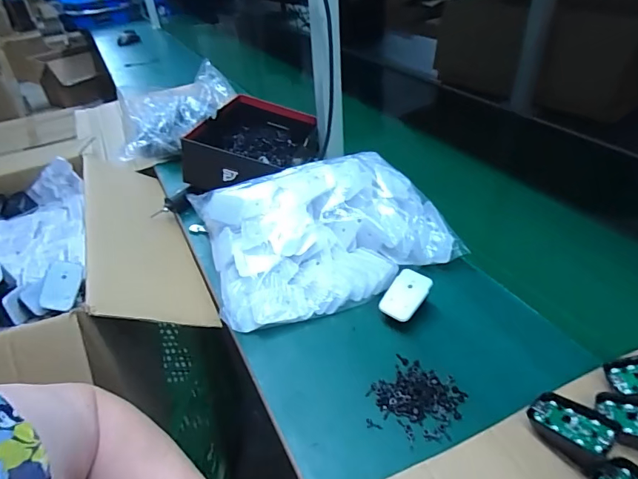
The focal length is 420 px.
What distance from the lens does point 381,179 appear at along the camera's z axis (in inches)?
25.09

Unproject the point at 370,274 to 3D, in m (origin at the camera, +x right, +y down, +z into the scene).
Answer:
(0.071, 0.048, 0.574)

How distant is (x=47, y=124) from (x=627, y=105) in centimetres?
231.6

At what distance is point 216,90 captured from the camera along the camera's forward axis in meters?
0.95

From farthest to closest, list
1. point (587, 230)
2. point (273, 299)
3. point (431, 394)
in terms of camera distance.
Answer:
point (587, 230), point (273, 299), point (431, 394)

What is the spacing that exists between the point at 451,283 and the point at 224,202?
0.35 metres

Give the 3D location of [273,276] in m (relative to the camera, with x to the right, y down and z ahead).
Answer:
(-0.061, 0.050, 0.554)

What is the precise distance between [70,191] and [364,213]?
62.3 cm

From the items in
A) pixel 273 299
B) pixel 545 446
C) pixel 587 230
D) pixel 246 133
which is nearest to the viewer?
pixel 545 446

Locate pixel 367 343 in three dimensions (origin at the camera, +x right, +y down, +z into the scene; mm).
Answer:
(59, 127, 509)

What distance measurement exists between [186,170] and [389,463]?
761 mm

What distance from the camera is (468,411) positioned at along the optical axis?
0.43 m

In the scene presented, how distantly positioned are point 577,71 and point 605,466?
2.926 ft

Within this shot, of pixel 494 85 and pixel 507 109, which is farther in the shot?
pixel 494 85

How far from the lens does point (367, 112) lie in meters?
1.12

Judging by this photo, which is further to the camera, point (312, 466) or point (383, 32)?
point (383, 32)

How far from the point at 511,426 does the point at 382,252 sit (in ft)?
0.88

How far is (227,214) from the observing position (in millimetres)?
633

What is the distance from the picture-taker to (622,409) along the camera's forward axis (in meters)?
0.40

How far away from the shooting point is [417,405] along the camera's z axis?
0.44 meters

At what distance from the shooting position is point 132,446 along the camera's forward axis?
0.34 m

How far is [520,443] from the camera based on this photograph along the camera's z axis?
0.40 meters

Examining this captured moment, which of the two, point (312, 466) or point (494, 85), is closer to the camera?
point (312, 466)
